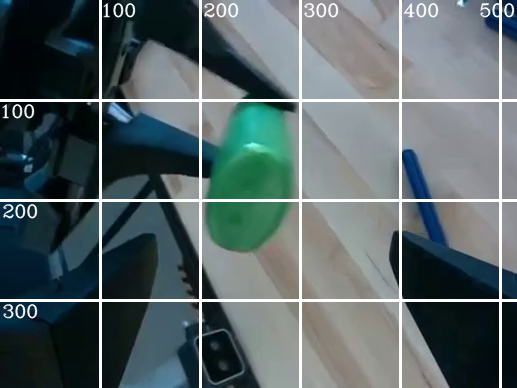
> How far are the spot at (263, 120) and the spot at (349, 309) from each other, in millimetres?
about 205 millimetres
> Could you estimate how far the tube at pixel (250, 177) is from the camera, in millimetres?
about 107 millimetres
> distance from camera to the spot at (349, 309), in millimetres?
about 280 millimetres
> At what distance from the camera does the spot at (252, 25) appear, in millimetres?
about 386 millimetres
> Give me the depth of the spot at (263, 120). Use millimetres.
about 128 millimetres
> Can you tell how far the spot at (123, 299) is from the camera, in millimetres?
about 82 millimetres
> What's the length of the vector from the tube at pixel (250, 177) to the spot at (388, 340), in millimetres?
about 214 millimetres
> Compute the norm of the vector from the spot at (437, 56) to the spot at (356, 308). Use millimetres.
about 203 millimetres
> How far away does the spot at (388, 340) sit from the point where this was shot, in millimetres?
about 260 millimetres
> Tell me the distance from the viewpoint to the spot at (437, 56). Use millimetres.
about 268 millimetres
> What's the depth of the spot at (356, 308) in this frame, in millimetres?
about 277 millimetres
